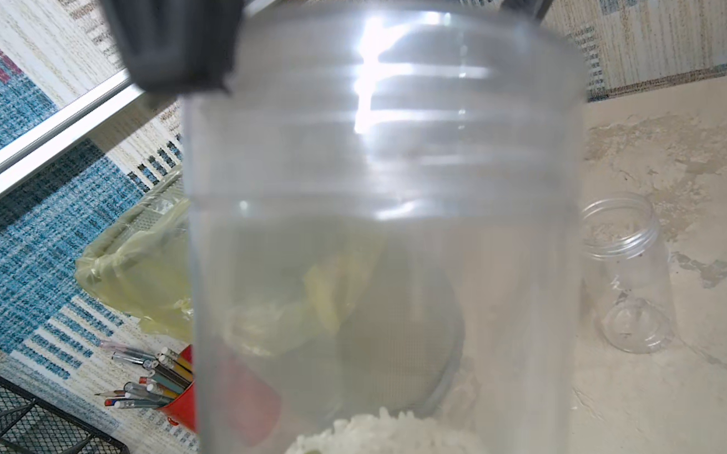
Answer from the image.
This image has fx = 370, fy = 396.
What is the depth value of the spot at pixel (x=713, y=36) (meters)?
Approx. 0.473 meters.
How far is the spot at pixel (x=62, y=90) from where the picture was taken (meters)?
Approx. 0.442 meters.
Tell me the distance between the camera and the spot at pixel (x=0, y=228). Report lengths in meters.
Approx. 0.423 meters.
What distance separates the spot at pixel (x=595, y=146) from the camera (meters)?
Approx. 0.474 meters.
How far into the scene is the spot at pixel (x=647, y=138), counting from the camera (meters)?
Approx. 0.434 meters.
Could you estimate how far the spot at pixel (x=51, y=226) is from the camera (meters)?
Approx. 0.446 meters.
